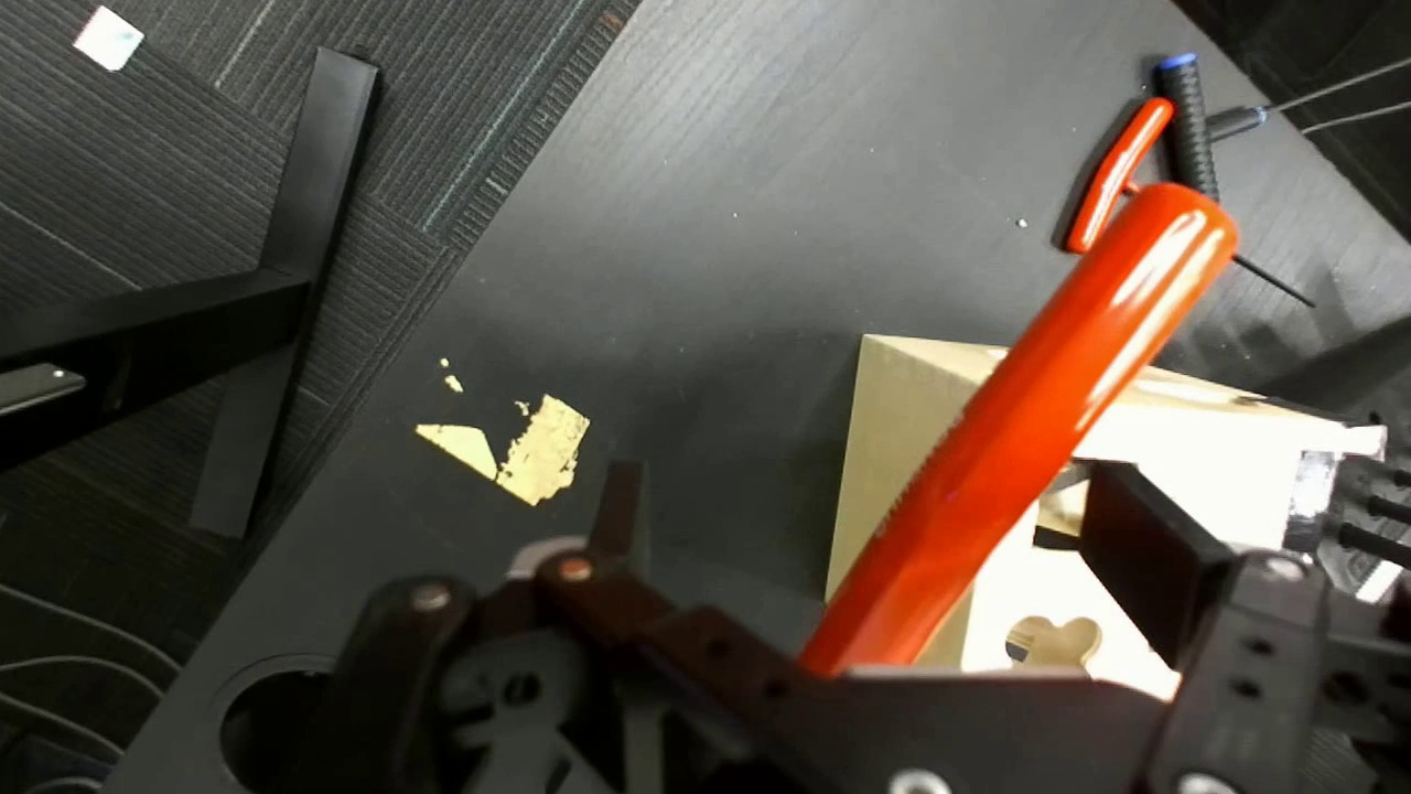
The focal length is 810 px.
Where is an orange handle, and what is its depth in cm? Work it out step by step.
Location: (1031, 430)
Edge pixels: (968, 402), (1059, 472)
Size in the image = sqrt((1059 - 968)^2 + (472 - 402)^2) = 115 px
Actual size: about 1.9 cm
Depth = focal length * actual size / size in the image = 810 * 1.9 / 115 = 13.4 cm
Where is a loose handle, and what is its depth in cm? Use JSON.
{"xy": [1119, 174], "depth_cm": 37.8}
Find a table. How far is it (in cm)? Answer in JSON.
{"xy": [750, 222], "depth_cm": 36.8}
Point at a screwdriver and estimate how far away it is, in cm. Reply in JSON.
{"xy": [1191, 132], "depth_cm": 38.1}
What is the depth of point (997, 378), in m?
0.145
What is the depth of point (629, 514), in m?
0.132
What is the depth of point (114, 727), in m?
1.096
